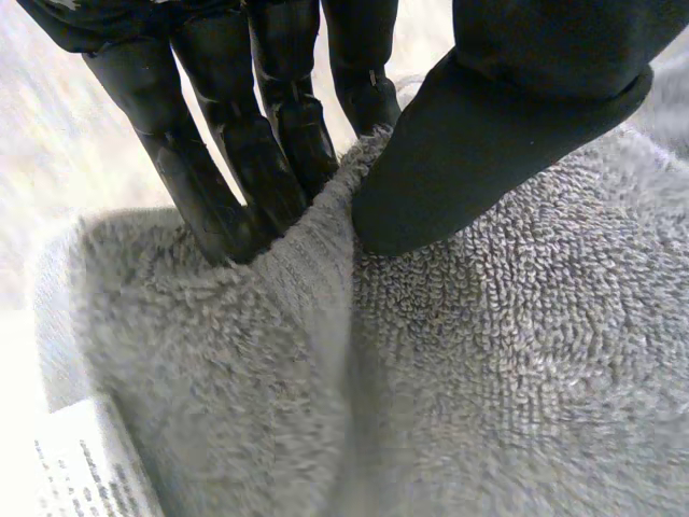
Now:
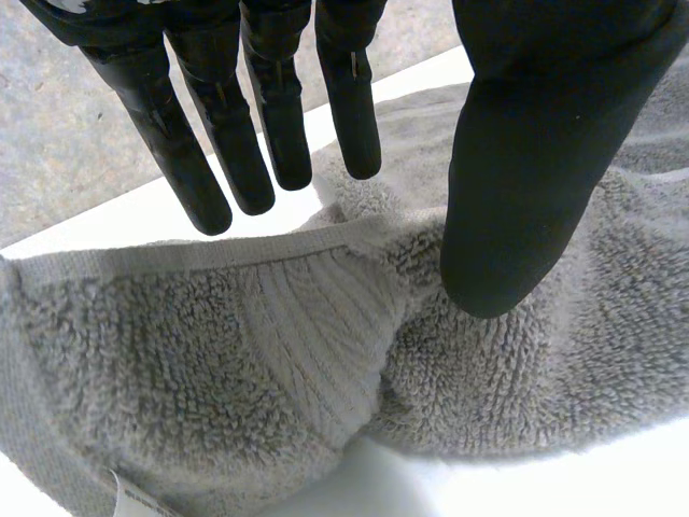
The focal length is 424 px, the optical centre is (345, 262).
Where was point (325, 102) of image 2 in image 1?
hidden
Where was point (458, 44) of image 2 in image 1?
hidden
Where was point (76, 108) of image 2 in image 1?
[118, 191]
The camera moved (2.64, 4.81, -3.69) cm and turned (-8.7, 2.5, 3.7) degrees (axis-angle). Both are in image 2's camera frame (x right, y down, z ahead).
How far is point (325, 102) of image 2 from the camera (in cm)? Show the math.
Same point in image 1: hidden, so can't triangulate
Depth ≈ 67.1 cm
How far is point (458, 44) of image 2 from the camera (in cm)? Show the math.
Same point in image 1: hidden, so can't triangulate
Depth ≈ 76.0 cm
